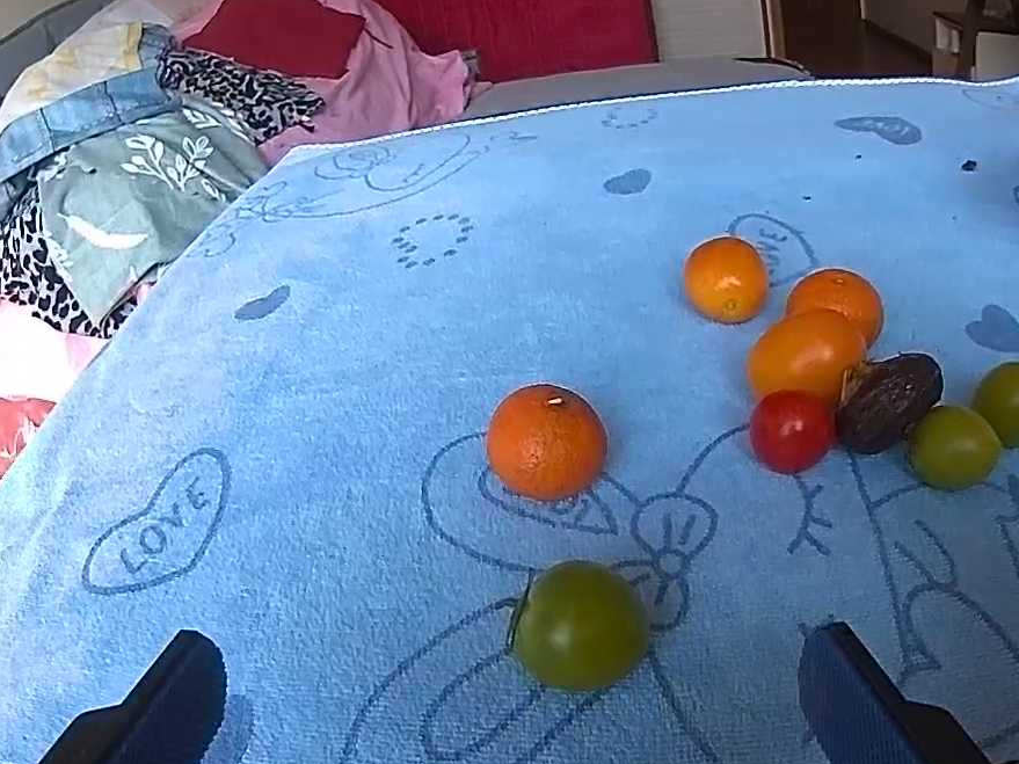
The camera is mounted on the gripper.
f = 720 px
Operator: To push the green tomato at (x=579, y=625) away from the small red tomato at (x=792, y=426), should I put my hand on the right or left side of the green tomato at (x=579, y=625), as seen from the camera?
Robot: right
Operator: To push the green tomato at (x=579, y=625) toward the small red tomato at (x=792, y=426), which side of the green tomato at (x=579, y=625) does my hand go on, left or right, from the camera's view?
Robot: left
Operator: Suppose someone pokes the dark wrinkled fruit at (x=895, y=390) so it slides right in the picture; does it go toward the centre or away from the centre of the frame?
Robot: away from the centre
